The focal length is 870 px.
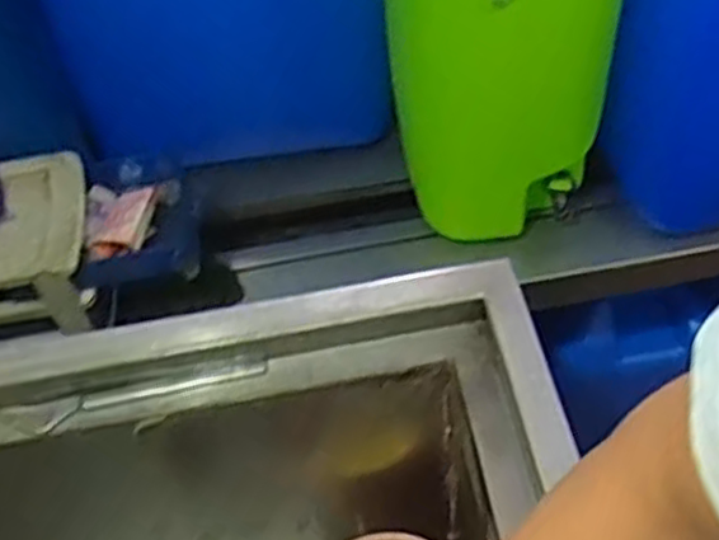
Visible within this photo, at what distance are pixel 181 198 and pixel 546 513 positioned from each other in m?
0.546

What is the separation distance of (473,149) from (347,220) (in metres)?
0.242

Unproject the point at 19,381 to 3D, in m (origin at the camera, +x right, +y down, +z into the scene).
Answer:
(-0.208, 0.068, 0.564)

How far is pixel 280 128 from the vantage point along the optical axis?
94.5 centimetres

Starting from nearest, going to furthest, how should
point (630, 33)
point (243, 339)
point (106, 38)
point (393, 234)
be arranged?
point (243, 339) < point (630, 33) < point (106, 38) < point (393, 234)

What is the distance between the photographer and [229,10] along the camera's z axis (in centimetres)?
83.6

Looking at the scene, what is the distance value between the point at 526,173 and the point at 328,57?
23.3 cm

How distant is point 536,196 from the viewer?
35.47 inches

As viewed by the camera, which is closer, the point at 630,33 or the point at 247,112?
the point at 630,33

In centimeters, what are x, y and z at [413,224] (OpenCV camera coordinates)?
(6.0, -5.0, 93.4)

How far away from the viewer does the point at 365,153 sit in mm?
983

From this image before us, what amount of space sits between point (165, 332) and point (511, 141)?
0.397m

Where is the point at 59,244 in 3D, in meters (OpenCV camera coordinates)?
(-0.251, -0.023, 0.761)

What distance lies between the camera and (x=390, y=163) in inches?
38.97

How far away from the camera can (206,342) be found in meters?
0.570

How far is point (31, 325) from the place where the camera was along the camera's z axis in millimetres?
797

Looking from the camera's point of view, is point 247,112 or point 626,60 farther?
point 247,112

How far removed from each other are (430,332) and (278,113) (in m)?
0.438

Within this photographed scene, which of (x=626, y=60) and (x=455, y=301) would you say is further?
(x=626, y=60)

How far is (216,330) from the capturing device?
1.868ft

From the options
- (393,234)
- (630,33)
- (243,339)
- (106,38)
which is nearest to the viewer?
(243,339)

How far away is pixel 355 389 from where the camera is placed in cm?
57.7

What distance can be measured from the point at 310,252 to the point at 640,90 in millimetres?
375
